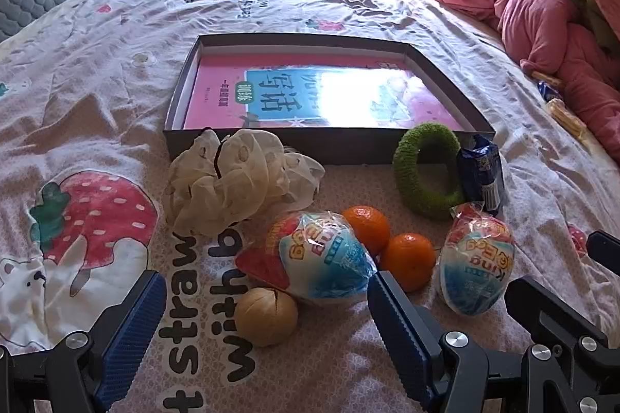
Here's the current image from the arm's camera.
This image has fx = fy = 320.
Consider the shallow box seen at (345, 146). Is the cream scrunchie to its right or its left in the image?
Answer:
Left
How should the cream scrunchie seen at (234, 180) be displaced, using the camera's left/right, up/down and forward/back directions, so that it sits where the tan ball seen at (268, 317) is? (in cm)
Answer:
Right: 1.8 centimetres, down: 6.7 centimetres, back: 2.6 centimetres
With the camera as the reference point, is the tan ball farther or closer than the shallow box seen at (345, 146)?
Answer:
Closer
Hey, can you tell me if the tan ball is wider than 5 centimetres? True or false?
Answer:
False
With the tan ball as the fixed target, is the shallow box seen at (345, 146) moved down or up in the image?
Answer:
Down
